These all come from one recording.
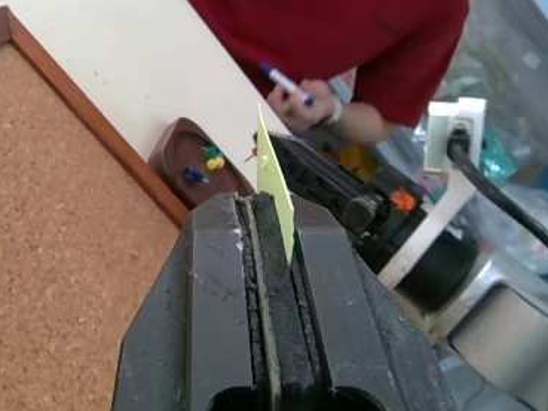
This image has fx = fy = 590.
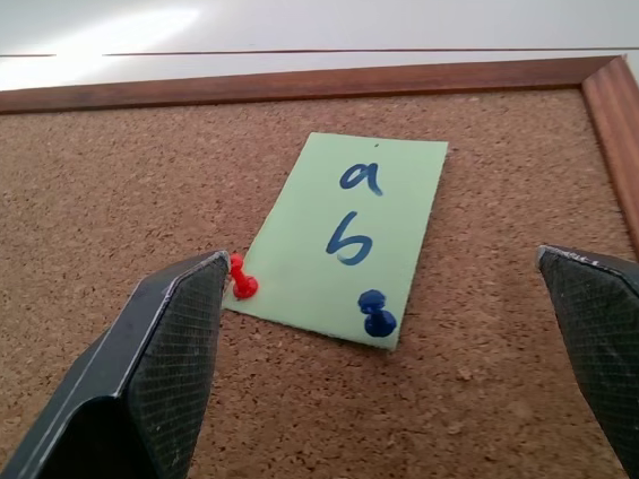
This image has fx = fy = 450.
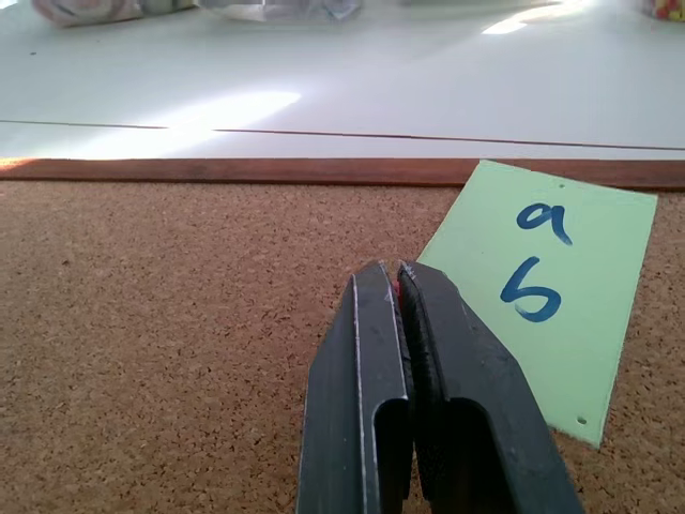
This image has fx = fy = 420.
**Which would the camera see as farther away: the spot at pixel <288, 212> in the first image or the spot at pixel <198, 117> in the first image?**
Probably the spot at pixel <198, 117> in the first image.

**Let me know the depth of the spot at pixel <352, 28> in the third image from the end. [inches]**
Depth: 34.2 inches.

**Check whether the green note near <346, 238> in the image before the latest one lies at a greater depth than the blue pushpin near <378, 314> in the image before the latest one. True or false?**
true

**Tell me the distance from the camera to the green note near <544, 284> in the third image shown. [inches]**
The camera is 5.2 inches from the green note near <544, 284> in the third image shown.

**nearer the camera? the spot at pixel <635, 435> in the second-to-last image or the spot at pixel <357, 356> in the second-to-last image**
The spot at pixel <635, 435> in the second-to-last image is nearer the lens.

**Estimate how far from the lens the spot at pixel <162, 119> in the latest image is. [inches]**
11.8 inches, roughly.

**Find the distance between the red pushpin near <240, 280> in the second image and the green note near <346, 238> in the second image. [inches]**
I'd say 1.4 inches.

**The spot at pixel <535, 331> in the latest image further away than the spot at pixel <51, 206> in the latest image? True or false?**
false

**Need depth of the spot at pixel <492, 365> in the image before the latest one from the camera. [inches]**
Estimated at 4.3 inches.

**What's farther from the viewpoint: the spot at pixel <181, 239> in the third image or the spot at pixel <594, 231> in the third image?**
I'd go with the spot at pixel <181, 239> in the third image.

